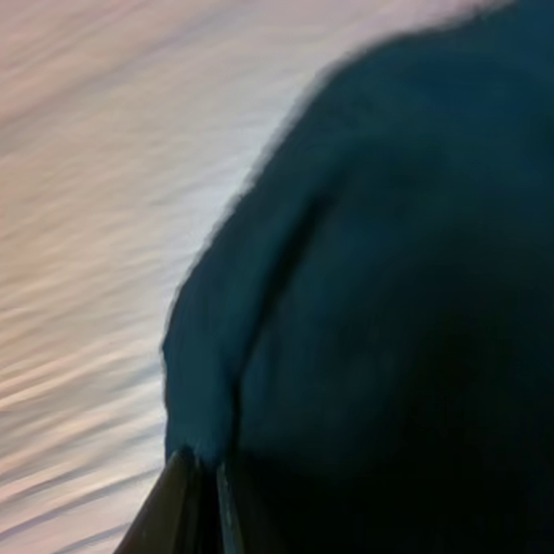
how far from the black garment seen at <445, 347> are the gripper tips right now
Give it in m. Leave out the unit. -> 0.07
